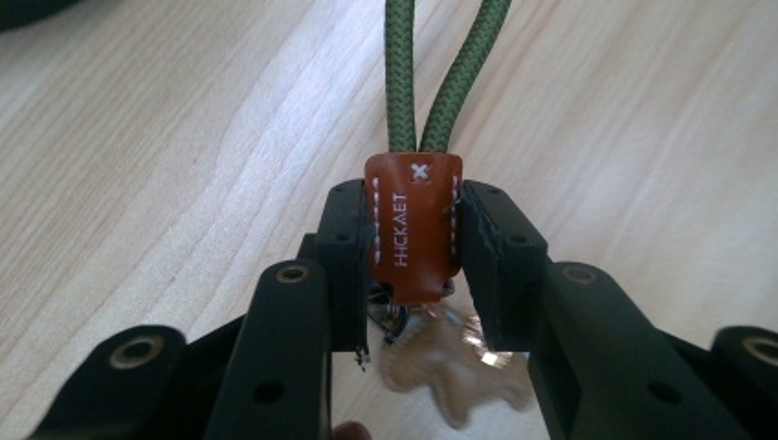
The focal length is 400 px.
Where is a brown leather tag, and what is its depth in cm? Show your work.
Position in the image: (411, 178)
Opposite edges: (413, 153), (413, 303)
Size in the image = 303 − 153 = 150 px
True size ≈ 3.7 cm
Distance from the camera = focal length × true size ÷ size in the image = 400 × 3.7 ÷ 150 = 9.9 cm
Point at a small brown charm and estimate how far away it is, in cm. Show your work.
Position in the image: (439, 358)
Opposite edges: (402, 335), (522, 408)
Size in the image = √((522 − 402)² + (408 − 335)²) = 140 px
True size ≈ 5.2 cm
Distance from the camera = focal length × true size ÷ size in the image = 400 × 5.2 ÷ 140 = 14.9 cm
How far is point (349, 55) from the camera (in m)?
0.141
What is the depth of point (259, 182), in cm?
13.7
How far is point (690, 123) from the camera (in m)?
0.159
